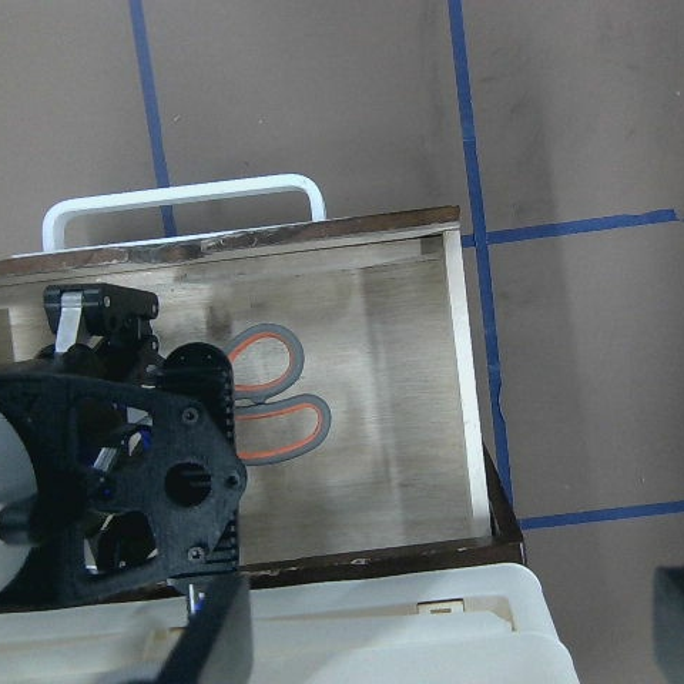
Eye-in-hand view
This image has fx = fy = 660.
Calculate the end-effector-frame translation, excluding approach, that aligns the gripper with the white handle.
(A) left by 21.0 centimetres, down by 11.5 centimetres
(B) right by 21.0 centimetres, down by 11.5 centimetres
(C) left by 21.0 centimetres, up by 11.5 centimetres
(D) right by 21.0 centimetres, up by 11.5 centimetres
C

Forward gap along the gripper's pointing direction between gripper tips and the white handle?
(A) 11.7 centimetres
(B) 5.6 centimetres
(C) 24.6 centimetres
C

